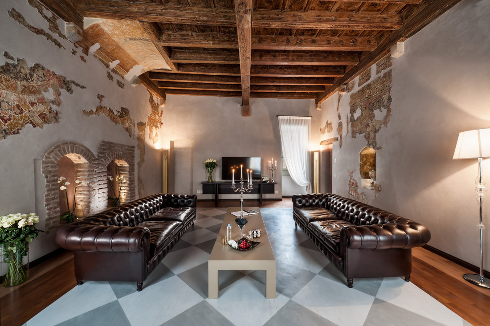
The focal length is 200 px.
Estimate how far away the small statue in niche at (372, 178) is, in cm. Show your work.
Edges: (372, 169), (372, 186)
Actual size ≈ 36.3 cm
Apparent size = 186 - 169 = 17 px
Distance = focal length · actual size / apparent size = 200 · 36.3 / 17 = 427.1 cm
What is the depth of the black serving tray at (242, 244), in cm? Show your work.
Edges: (229, 246), (260, 242)
Actual size ≈ 33.9 cm
Apparent size = √((260 - 229)² + (246 - 242)²) = 31 px
Distance = focal length · actual size / apparent size = 200 · 33.9 / 31 = 218.7 cm
